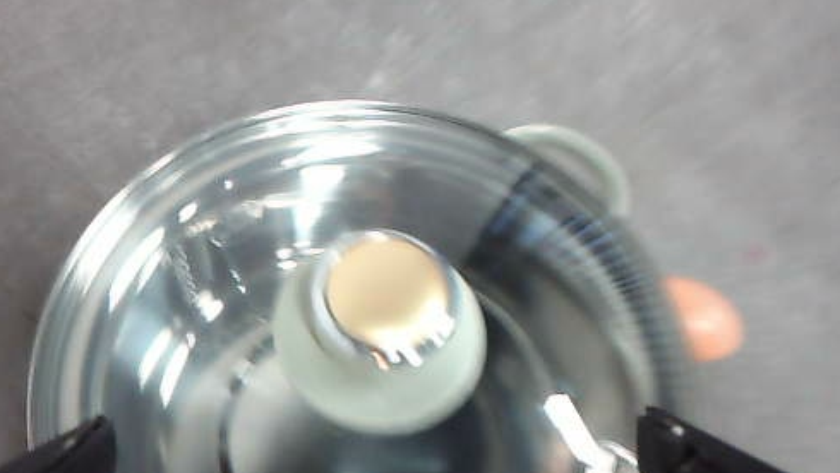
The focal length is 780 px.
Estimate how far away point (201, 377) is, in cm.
35.9
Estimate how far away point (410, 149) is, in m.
0.346
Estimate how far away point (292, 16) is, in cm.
54.6
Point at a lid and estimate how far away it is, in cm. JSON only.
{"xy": [374, 348], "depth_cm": 23.4}
